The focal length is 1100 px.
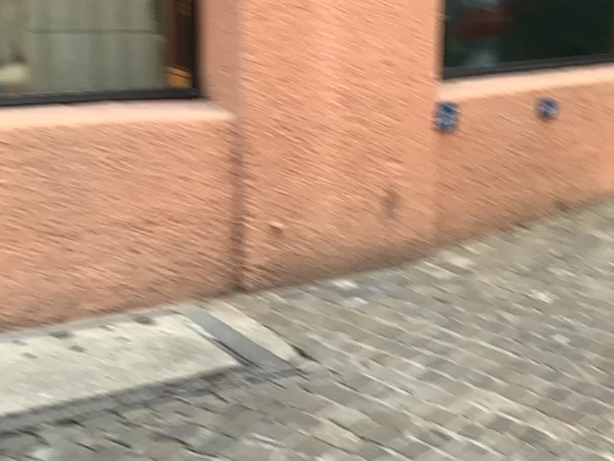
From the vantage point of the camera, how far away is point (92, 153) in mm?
3608

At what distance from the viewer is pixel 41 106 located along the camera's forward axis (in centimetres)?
389

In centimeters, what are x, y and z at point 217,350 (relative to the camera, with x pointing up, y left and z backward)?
(-37, 27, -344)

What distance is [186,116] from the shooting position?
378 centimetres

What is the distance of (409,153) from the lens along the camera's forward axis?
422 cm

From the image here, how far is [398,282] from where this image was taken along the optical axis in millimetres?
4131

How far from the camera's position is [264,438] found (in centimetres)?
288

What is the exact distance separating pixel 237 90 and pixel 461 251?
4.03 ft

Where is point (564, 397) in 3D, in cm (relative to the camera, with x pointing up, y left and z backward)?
(-50, -77, -326)

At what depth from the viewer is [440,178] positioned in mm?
4378

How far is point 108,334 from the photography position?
11.7ft

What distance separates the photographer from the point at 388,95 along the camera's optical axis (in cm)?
409

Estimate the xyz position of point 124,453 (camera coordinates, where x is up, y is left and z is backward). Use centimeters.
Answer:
(-54, 44, -277)
